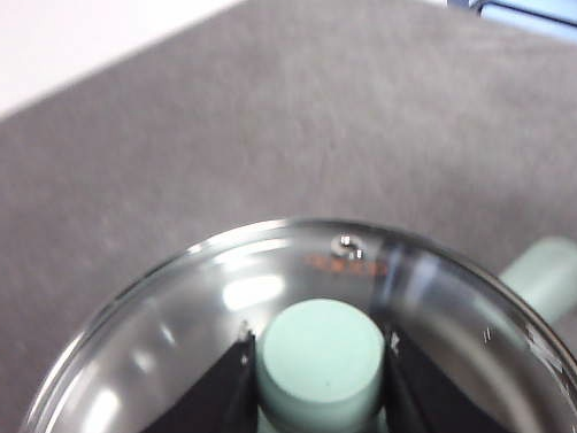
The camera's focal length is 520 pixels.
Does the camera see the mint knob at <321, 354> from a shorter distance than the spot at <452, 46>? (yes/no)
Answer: Yes
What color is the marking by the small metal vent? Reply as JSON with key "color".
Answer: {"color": "orange-red"}
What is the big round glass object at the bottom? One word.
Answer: Lid
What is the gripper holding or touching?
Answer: A mint-green knob
